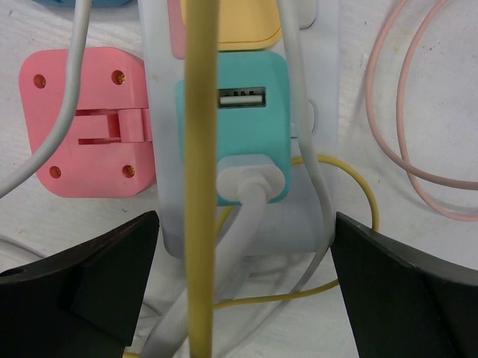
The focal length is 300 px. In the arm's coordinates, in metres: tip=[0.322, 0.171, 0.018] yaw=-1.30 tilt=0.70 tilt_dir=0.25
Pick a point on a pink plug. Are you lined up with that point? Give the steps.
Pink plug: pixel (103, 159)
Spot straight below the gripper: (242, 213)
Offset right in the image ≈ -0.063 m
Offset up in the image ≈ 0.030 m
Image right, in the arm's axes = (cos(yaw), sin(yaw)) = (cos(-1.30), sin(-1.30)) = (0.267, -0.964)
Image up, in the arm's axes = (-sin(yaw), cos(yaw)) = (0.964, 0.267)
Move = offset right × image right + offset up × image up = -0.063 × (0.267, -0.964) + 0.030 × (0.964, 0.267) = (0.012, 0.069) m
Goal = tip + move = (0.322, 0.171) + (0.012, 0.069) = (0.334, 0.240) m
Distance to move = √(0.012² + 0.069²) = 0.070 m
Lined up (within 0.02 m)? 0.070 ≥ 0.02, so no
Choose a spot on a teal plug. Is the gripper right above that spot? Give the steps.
Teal plug: pixel (255, 91)
Spot straight below the gripper: (242, 213)
Offset right in the image ≈ 0.003 m
Offset up in the image ≈ 0.056 m
Image right, in the arm's axes = (cos(yaw), sin(yaw)) = (cos(-1.30), sin(-1.30)) = (0.267, -0.964)
Image up, in the arm's axes = (-sin(yaw), cos(yaw)) = (0.964, 0.267)
Move = offset right × image right + offset up × image up = 0.003 × (0.267, -0.964) + 0.056 × (0.964, 0.267) = (0.055, 0.012) m
Goal = tip + move = (0.322, 0.171) + (0.055, 0.012) = (0.377, 0.183) m
Distance to move = √(0.055² + 0.012²) = 0.056 m
Lined up (within 0.02 m)? 0.056 ≥ 0.02, so no
